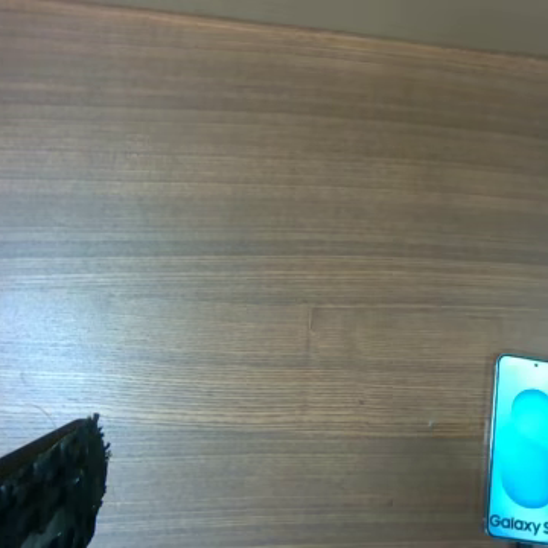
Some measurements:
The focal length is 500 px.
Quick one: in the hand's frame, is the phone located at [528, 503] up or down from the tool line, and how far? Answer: down 0.272 m
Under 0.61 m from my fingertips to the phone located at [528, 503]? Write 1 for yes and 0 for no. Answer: 1
